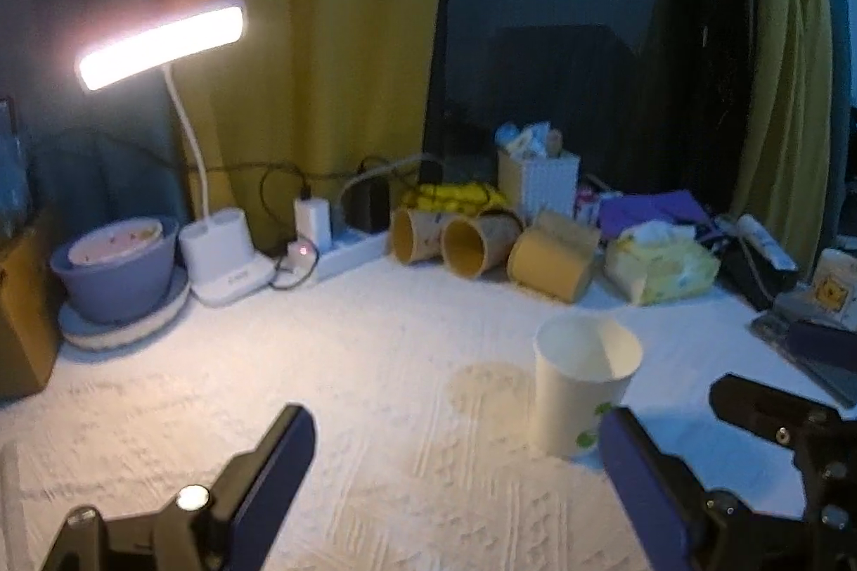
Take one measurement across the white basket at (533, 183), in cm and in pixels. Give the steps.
True size ≈ 11.6 cm
Opposite edges: (498, 184), (575, 188)
Apparent size = √((575 - 498)² + (188 - 184)²) = 77 px
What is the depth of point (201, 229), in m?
0.445
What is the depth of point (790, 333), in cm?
17.2
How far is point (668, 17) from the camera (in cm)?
91.4
